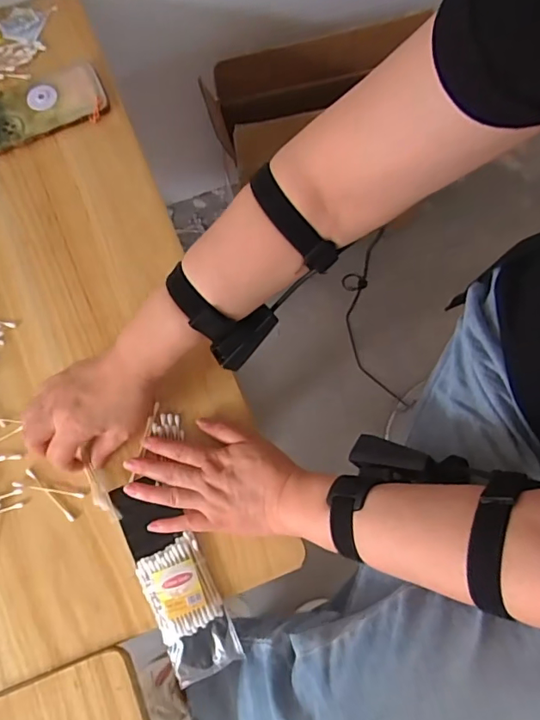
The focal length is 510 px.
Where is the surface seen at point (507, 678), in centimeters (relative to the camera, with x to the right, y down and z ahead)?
(15.7, 21.2, 33.6)

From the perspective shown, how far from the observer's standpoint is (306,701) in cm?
37.8

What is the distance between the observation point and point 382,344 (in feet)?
3.597

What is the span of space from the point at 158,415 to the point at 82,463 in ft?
0.282

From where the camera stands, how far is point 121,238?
571 mm

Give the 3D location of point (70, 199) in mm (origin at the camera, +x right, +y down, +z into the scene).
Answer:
(-231, -185, 582)

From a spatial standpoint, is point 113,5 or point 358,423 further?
point 358,423

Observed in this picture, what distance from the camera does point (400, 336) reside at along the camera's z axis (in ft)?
3.577

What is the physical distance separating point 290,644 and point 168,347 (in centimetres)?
27.7

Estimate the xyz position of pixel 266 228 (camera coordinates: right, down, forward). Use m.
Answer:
(-0.004, -0.103, 0.403)

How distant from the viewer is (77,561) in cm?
47.0

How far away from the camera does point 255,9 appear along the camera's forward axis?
2.424 ft

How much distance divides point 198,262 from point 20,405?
0.824 ft

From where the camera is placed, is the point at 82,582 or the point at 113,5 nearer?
the point at 82,582

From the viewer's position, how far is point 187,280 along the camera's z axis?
1.400 feet

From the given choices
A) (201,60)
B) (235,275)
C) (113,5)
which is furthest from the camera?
(201,60)

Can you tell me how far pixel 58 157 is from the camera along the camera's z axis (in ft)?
1.954

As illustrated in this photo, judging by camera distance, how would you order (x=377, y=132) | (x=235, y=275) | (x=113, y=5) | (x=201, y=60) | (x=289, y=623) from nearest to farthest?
(x=377, y=132)
(x=235, y=275)
(x=289, y=623)
(x=113, y=5)
(x=201, y=60)

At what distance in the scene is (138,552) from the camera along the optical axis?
18.53 inches

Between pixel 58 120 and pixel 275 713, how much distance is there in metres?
0.651

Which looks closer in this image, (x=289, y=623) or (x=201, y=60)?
(x=289, y=623)

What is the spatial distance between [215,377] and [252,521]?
0.149 metres

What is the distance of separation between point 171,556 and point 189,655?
0.087 m
